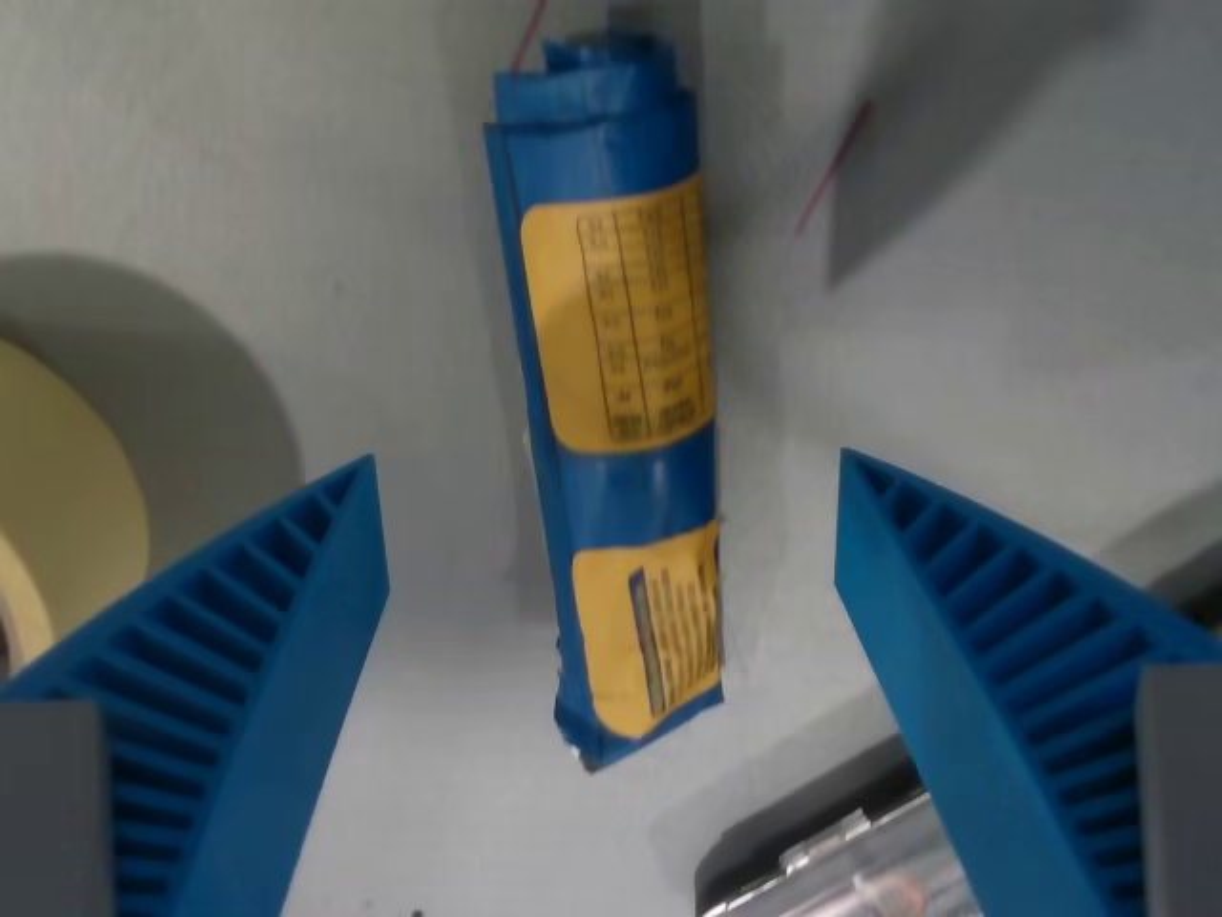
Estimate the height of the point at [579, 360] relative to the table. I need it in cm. 2.9cm
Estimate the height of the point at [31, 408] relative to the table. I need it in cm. 1.7cm
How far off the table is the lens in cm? 23.4cm
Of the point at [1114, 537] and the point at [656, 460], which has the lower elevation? the point at [1114, 537]
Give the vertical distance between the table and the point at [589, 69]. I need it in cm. 2.5cm
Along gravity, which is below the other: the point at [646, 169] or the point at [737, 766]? the point at [737, 766]
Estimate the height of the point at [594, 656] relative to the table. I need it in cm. 2.7cm
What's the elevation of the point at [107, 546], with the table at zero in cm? 2.2cm
